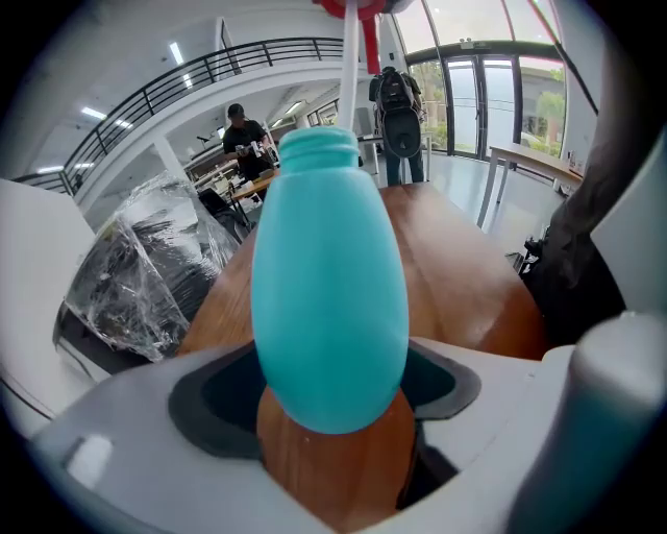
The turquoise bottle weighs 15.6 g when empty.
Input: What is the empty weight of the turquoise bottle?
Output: 15.6 g
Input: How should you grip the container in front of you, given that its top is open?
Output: Gently, keeping it upright
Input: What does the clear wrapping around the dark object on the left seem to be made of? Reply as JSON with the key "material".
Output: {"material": "plastic film"}
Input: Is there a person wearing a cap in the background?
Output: Yes, there is
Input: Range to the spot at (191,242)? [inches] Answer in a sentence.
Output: The depth is 15.3 in.
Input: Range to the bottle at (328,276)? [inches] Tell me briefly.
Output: 1.9 in, roughly.
